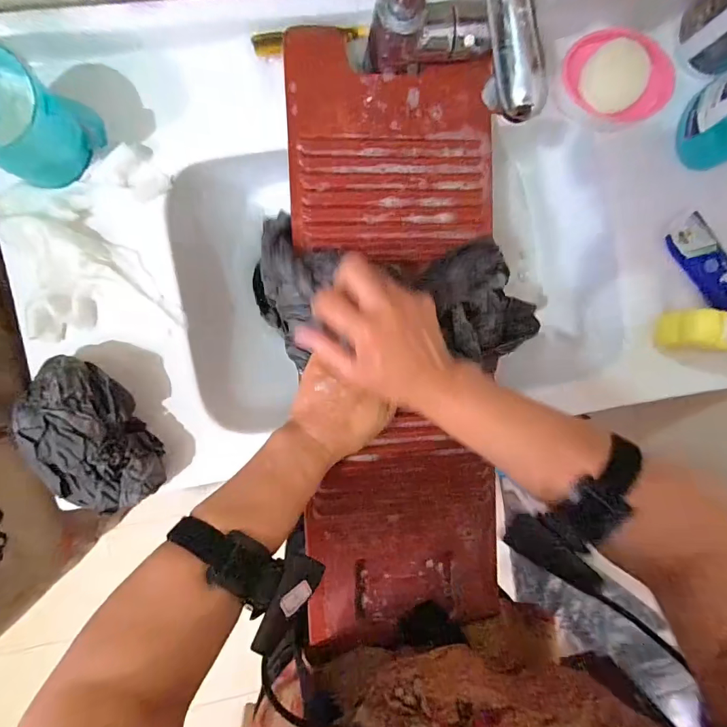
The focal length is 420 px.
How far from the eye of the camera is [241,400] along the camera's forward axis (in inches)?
19.13

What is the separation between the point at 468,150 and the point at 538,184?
169mm

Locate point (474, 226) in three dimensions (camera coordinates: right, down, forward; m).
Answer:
(0.111, -0.137, 0.419)

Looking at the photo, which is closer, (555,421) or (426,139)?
(555,421)

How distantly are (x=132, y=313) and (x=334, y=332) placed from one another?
0.736ft

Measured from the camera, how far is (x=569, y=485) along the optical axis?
299mm

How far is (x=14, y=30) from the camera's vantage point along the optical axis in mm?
368

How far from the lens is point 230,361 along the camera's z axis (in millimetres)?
500

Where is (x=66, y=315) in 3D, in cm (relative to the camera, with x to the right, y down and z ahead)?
(-28.7, -4.6, 40.3)

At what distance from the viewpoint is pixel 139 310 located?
1.378 ft

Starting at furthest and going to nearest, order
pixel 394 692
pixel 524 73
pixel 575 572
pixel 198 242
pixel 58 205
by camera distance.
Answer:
pixel 198 242 → pixel 58 205 → pixel 575 572 → pixel 394 692 → pixel 524 73

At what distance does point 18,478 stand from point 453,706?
0.54 m

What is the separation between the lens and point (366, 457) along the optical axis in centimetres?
42.4

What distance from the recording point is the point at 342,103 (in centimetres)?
40.2

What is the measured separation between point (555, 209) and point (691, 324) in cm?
20.7

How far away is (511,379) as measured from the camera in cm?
56.2

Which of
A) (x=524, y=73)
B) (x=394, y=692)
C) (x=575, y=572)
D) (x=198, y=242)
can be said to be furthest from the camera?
(x=198, y=242)

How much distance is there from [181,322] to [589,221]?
48.3 cm

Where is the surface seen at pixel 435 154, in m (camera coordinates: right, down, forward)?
(0.070, -0.204, 0.410)

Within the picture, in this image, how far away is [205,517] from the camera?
303mm

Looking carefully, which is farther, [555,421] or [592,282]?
[592,282]

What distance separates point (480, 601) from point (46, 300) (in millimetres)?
530

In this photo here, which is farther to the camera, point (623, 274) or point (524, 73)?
point (623, 274)
